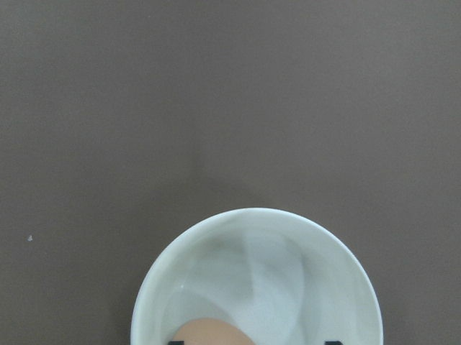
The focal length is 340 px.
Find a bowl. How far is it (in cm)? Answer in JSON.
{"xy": [264, 271], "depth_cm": 19.9}
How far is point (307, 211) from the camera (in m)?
0.211
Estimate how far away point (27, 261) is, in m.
0.201
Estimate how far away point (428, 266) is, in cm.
21.0
